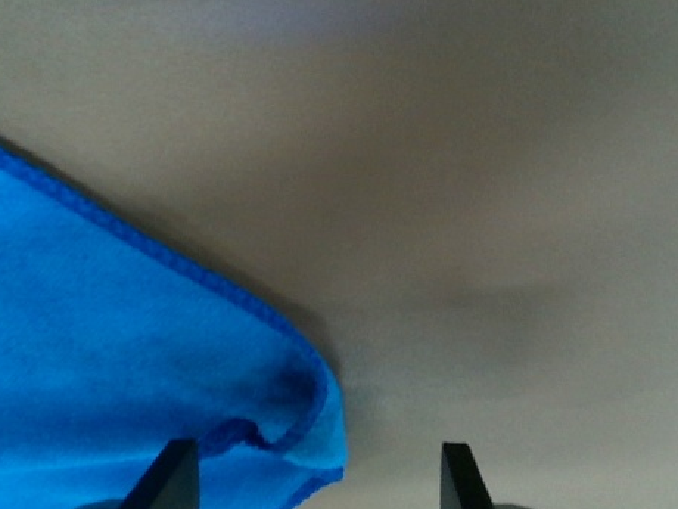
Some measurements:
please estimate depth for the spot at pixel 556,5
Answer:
104 mm
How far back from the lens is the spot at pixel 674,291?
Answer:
147 mm
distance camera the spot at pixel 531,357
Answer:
162 mm
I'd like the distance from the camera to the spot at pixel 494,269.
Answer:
142 mm
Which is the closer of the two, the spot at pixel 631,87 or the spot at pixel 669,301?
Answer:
the spot at pixel 631,87
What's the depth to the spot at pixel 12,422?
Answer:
174 mm
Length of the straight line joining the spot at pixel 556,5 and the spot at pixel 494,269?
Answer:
63 mm
